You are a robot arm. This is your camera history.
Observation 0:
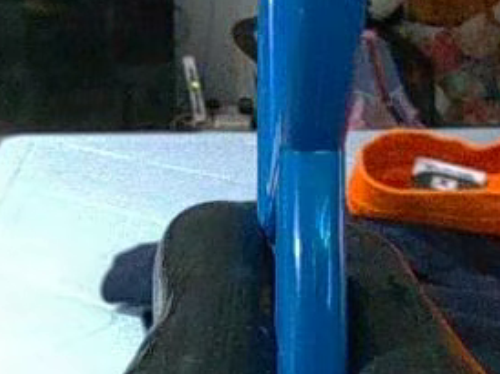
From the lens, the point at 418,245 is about 325mm away.
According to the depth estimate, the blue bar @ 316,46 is 65mm from the camera.
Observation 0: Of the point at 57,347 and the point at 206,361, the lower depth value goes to the point at 206,361.
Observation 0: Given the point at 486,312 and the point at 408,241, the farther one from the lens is the point at 408,241.
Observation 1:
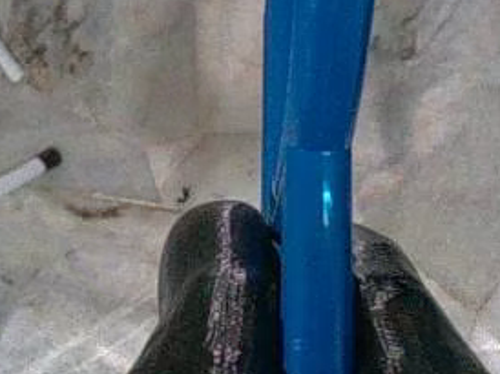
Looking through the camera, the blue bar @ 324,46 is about 65mm away.
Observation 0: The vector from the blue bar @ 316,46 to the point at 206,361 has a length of 29mm.
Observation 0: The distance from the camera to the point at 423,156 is 361mm.
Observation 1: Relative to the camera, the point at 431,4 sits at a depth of 986mm.
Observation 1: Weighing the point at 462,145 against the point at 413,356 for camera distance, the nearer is the point at 413,356.
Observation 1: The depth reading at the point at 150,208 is 917mm.
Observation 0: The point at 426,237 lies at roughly 327mm from the camera.
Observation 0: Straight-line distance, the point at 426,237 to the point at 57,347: 183mm.
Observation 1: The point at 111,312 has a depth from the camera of 858mm.
